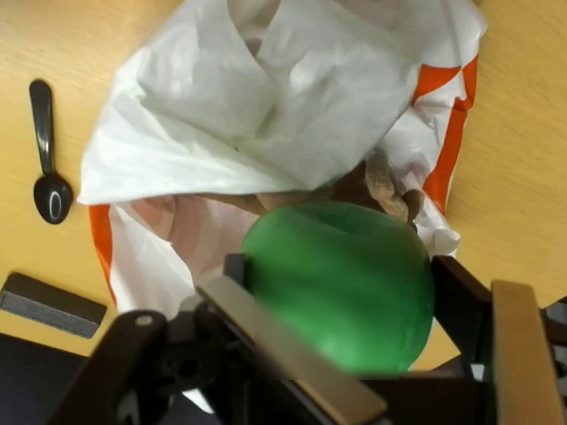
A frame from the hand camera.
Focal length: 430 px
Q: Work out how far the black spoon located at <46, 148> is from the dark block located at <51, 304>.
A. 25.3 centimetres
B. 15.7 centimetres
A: A. 25.3 centimetres
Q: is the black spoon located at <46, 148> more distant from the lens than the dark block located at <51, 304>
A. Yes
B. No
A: B. No
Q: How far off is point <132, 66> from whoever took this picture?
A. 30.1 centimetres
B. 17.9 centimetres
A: B. 17.9 centimetres
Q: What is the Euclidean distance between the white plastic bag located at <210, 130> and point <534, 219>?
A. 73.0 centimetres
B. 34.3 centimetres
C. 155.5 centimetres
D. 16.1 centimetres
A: B. 34.3 centimetres
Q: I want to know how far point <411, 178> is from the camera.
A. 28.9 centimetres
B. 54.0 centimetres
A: A. 28.9 centimetres
